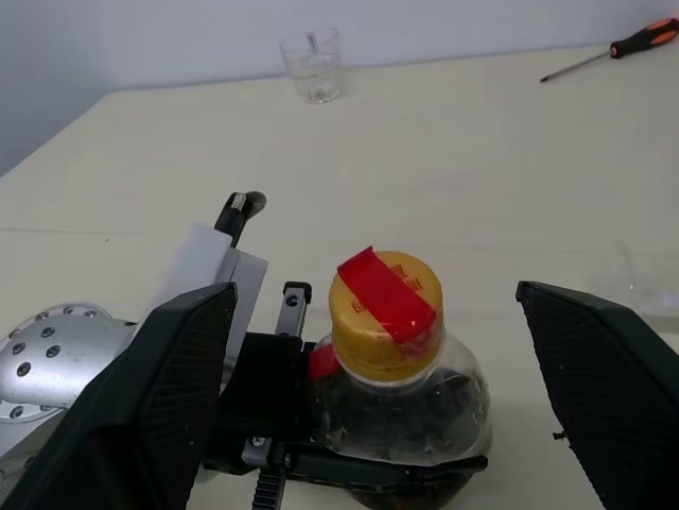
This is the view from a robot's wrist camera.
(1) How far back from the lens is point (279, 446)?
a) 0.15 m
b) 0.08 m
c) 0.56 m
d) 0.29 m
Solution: a)
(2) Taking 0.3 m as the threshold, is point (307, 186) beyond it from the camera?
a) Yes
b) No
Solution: a)
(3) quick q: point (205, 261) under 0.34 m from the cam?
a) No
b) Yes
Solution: b)
